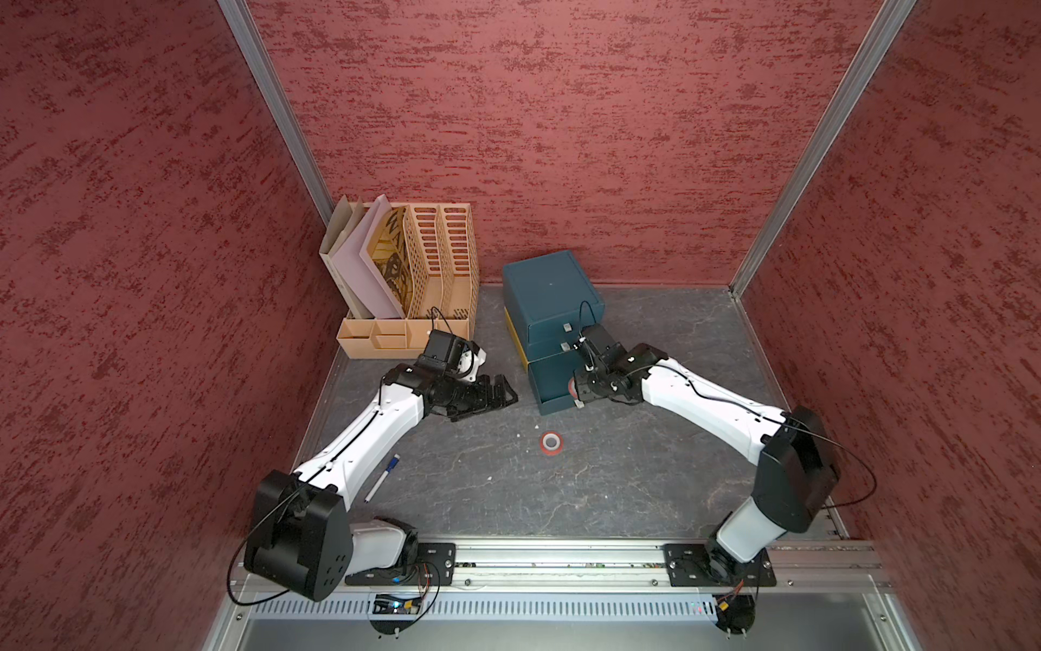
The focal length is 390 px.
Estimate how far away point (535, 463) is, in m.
0.886
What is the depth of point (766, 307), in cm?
113.2
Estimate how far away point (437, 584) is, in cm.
73.1
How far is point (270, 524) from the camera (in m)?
0.413
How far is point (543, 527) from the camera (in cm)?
80.1
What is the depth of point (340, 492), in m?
0.430
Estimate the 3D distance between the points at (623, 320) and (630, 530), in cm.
56.0
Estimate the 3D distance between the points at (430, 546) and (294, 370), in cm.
51.2
